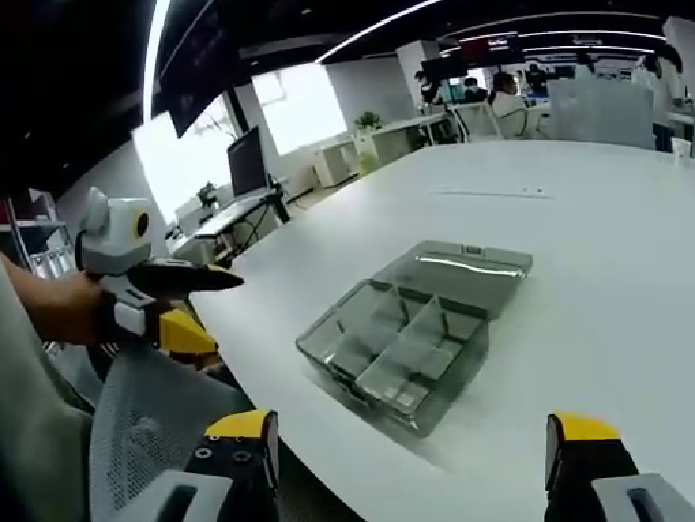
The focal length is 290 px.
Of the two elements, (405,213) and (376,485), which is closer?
(376,485)

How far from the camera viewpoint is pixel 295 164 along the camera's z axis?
508.3cm

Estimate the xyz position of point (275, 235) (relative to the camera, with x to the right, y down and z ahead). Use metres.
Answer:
(-0.225, -0.082, 0.879)

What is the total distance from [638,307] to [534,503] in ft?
0.745

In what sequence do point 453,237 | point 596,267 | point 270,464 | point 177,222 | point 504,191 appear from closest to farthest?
point 270,464, point 596,267, point 453,237, point 504,191, point 177,222

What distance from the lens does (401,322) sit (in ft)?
1.030

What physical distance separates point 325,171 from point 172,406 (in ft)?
16.915

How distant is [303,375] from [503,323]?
0.230 m

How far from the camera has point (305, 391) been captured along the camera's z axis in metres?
0.288

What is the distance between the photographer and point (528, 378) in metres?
0.192

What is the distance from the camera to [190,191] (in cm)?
399.4

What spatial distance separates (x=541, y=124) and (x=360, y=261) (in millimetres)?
2595

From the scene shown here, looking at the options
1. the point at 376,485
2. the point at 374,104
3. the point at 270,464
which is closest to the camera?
the point at 270,464

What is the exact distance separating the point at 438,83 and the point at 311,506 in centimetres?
473.8

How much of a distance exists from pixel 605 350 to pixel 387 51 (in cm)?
719.3

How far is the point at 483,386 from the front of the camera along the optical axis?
0.683ft

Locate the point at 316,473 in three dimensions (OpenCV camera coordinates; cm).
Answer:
(-3.6, 18.0, 19.7)

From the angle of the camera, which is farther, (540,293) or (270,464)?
(540,293)

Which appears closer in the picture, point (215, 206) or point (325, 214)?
point (325, 214)

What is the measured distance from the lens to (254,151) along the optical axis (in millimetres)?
954

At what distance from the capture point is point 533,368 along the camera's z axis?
0.645 feet

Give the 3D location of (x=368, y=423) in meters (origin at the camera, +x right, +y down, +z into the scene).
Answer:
(0.014, 0.143, 0.225)

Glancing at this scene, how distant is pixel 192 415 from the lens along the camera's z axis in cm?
24.3
